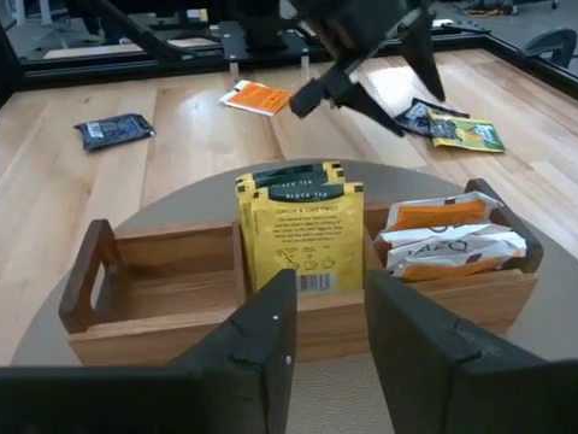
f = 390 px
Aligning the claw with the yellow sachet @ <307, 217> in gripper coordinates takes 0.2 in to the left and 0.9 in down.
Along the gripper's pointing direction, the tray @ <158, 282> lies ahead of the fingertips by 5.3 in.
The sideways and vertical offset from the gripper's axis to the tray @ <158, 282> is 4.1 in to the left and 3.0 in down.
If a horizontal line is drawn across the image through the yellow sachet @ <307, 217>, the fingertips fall below it.
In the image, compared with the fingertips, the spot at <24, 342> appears lower.
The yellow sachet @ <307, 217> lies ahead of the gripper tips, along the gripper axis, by 4.6 in.
